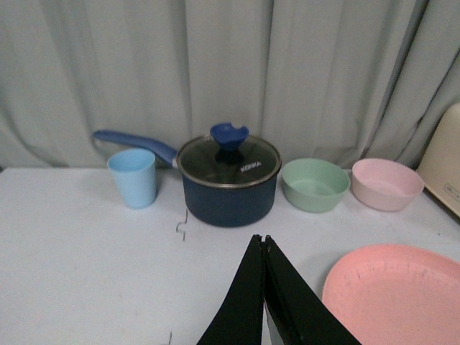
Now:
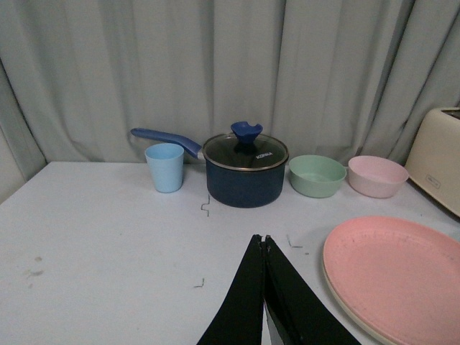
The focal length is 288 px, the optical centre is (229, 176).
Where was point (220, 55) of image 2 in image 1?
[195, 41]
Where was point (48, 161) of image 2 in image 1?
[3, 167]
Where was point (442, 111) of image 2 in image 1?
out of view
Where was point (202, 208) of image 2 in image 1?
[177, 230]
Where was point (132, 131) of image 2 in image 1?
[95, 135]
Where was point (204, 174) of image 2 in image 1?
[181, 184]
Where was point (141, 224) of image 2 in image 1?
[103, 253]
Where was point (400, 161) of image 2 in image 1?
[413, 162]
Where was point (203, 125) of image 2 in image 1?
[179, 126]
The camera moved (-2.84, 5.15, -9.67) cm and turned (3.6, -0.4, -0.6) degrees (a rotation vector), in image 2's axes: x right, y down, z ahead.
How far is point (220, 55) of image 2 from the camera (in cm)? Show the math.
Same point in image 1: (195, 41)
Lens distortion: small
Without the rotation = (195, 41) rotated by (-3.6, 0.4, 0.6) degrees = (199, 62)
Disparity in x = 199 − 220 = -21 px
Pixels from centre = 199 − 229 = -30 px
Depth = (focal length × move right − pixels from centre × move ahead) / disparity = (288 × (-2.84) − (-30) × (-9.67)) / (-21) = (-817.92 − 290.1) / (-21) = -1108.02 / (-21) = 52.8 cm
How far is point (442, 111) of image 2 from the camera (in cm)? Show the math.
Same point in image 1: out of view, so can't triangulate
Depth ≈ 58.7 cm
